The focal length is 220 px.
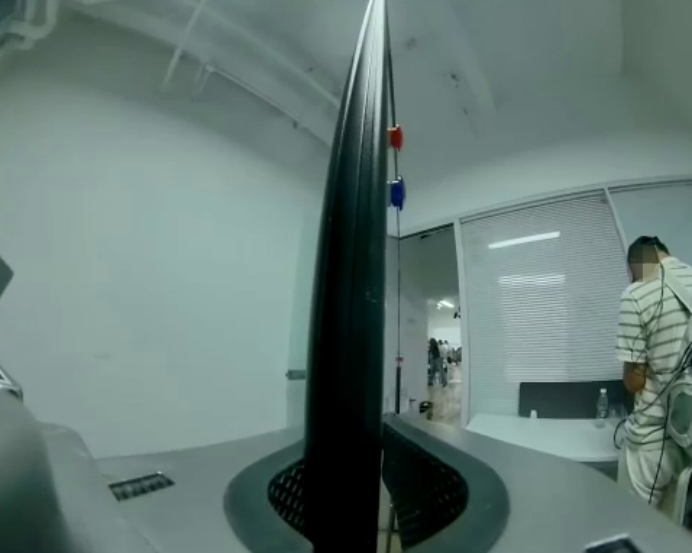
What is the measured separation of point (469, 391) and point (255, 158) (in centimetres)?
255.7

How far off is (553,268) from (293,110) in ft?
8.221

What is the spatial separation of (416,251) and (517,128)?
5.272 ft

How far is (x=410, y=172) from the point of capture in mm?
2241

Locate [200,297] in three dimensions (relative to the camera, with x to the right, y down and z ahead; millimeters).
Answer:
(-939, 112, 1305)

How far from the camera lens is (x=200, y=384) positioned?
45.86 inches

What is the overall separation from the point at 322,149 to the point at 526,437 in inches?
118.83

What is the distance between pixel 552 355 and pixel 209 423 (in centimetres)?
229.1

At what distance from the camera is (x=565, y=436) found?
58.4 centimetres

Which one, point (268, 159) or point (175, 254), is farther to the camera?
point (268, 159)

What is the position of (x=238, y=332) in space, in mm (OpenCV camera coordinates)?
(-742, 361, 1409)

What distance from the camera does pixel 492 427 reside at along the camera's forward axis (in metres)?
0.905

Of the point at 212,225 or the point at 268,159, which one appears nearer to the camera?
the point at 212,225

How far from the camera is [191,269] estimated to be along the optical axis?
1.303m

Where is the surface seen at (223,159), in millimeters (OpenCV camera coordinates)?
(-971, -927, 1578)

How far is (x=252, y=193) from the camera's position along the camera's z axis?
67.14 inches

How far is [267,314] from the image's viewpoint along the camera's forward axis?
5.158 ft

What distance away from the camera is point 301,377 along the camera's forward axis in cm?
153.4

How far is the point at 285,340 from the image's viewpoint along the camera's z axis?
63.45 inches

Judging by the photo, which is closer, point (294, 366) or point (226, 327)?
point (226, 327)

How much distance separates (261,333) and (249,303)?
9.07 inches

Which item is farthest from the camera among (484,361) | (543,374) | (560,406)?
(484,361)

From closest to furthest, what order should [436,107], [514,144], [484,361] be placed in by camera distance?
1. [484,361]
2. [514,144]
3. [436,107]
